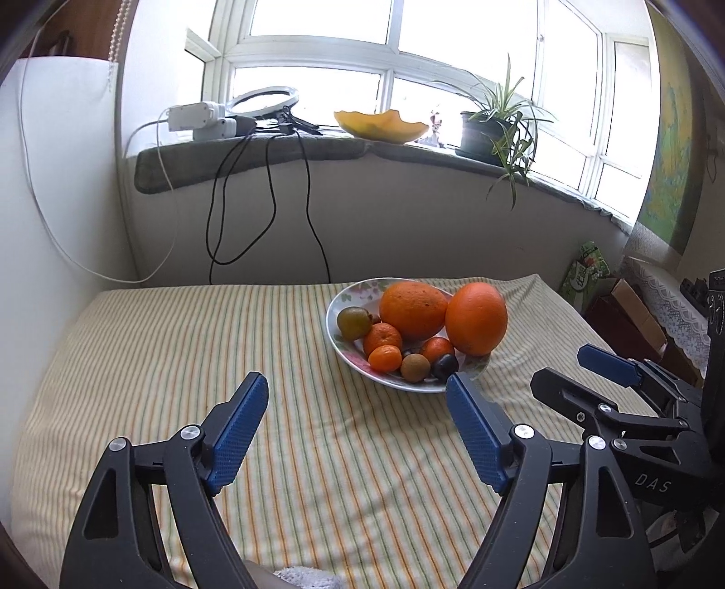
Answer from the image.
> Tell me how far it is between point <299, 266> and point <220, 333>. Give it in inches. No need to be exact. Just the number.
10
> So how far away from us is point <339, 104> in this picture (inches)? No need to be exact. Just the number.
39
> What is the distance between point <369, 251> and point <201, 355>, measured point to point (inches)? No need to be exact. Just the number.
15
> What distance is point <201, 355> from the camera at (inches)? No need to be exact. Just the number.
10
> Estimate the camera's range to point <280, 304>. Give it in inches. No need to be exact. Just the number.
13
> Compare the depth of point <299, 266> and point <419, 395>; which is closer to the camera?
point <419, 395>
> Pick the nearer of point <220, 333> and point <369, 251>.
point <220, 333>
